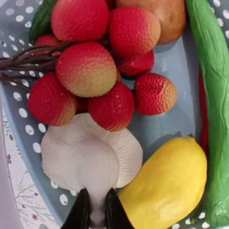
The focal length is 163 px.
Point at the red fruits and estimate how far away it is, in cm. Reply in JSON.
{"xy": [88, 67], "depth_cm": 9.4}
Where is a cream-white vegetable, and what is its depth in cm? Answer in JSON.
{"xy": [88, 157], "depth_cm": 10.3}
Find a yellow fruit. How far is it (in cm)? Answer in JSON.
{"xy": [169, 181], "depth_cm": 9.7}
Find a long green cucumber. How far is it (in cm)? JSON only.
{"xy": [217, 110], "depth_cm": 9.8}
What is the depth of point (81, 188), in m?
0.095
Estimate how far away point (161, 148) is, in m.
0.116
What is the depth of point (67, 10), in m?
0.083
